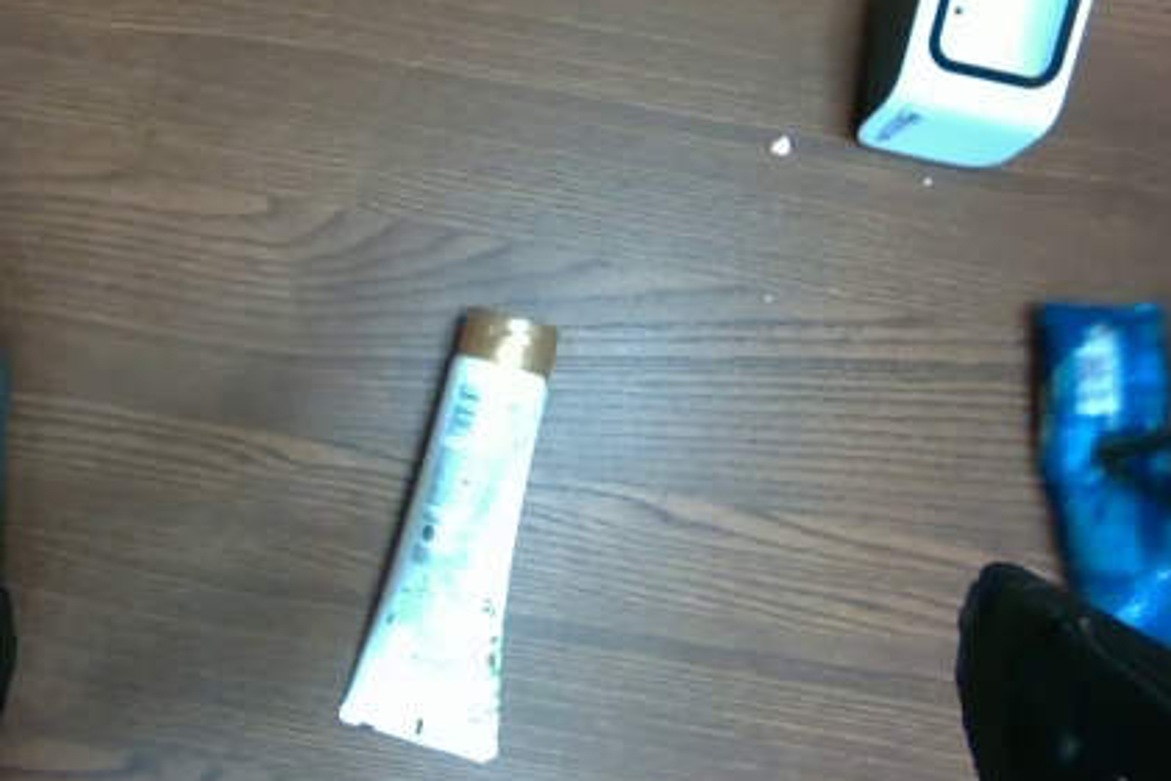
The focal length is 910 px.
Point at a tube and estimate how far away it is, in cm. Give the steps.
Pixel: (421, 696)
Edges: (415, 740), (536, 327)
Size in the image = √((536 − 415)² + (740 − 327)²) = 430 px
Real size ≈ 20.8 cm
Distance = focal length × real size ÷ size in the image = 910 × 20.8 ÷ 430 = 44.0 cm
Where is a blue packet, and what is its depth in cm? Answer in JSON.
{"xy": [1108, 393], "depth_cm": 47.6}
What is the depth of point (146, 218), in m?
0.48
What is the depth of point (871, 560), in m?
0.48
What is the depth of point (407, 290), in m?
0.49
